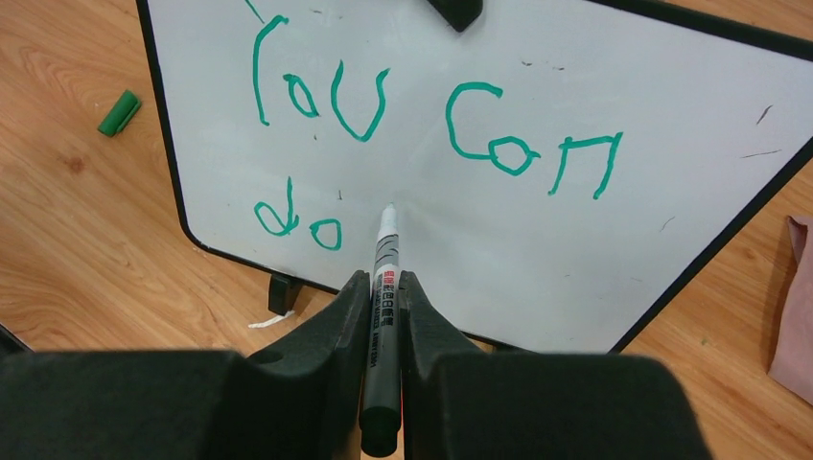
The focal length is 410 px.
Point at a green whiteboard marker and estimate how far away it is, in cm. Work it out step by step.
Location: (127, 104)
Opposite edges: (105, 134), (135, 95)
Size in pixels = √((135 - 105)² + (134 - 95)²) = 49 px
True size ≈ 4.0 cm
Distance = focal length · true size / size in pixels = 410 · 4.0 / 49 = 33.5 cm
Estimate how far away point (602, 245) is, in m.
0.211
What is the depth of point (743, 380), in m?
0.300
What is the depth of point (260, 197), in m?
0.247
